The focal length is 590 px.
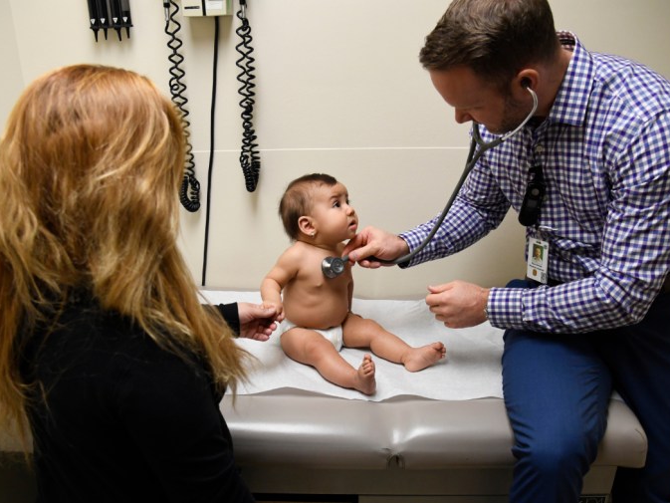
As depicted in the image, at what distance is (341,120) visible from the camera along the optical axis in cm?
168

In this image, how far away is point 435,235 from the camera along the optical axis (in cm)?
153

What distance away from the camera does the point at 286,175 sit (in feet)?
5.72

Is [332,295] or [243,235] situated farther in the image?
[243,235]

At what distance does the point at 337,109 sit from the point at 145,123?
95 centimetres

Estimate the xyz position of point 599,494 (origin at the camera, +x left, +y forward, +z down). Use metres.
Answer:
(-0.58, 1.31, 0.53)

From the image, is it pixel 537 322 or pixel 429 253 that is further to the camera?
pixel 429 253

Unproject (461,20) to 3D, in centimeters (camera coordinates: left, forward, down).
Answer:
(-24, 111, -43)

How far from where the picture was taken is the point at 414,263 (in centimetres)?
156

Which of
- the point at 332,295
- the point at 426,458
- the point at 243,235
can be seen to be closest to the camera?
the point at 426,458

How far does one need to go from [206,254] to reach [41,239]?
3.53 feet

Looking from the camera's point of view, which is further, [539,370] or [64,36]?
[64,36]

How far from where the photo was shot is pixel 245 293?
69.3 inches

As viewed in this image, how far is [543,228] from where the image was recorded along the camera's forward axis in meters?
1.32

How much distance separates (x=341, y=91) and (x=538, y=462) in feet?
3.48

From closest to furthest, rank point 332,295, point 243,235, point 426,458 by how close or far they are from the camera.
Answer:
point 426,458 → point 332,295 → point 243,235

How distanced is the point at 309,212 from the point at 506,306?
536 millimetres

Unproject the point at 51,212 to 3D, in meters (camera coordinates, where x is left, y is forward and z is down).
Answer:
(0.38, 0.77, -0.05)

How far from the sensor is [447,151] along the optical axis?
1.70 meters

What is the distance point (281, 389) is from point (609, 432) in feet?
2.22

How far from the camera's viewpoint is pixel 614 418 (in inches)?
48.0

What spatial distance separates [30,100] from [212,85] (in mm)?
939

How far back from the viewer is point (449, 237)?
153 centimetres
